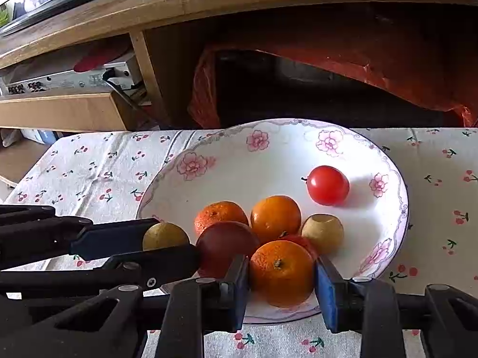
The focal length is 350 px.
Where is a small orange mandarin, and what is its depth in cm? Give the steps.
Pixel: (282, 272)
Edge pixels: (279, 308), (283, 240)
Span in the image = √((283 − 279)² + (308 − 240)²) = 68 px
Physical span ≈ 2.7 cm
Depth = focal length × physical span / span in the image = 350 × 2.7 / 68 = 13.9 cm
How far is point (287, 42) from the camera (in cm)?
37.3
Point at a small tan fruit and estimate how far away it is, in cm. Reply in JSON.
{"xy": [322, 233], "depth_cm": 20.9}
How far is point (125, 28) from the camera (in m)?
0.329
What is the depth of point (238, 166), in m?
0.289
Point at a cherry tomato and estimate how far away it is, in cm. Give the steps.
Pixel: (328, 185)
Edge pixels: (308, 175), (346, 197)
Span in the image = √((346 − 308)² + (197 − 175)²) = 44 px
Physical span ≈ 3.0 cm
Depth = focal length × physical span / span in the image = 350 × 3.0 / 44 = 23.9 cm
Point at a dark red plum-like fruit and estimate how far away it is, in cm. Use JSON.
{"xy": [227, 246], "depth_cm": 17.6}
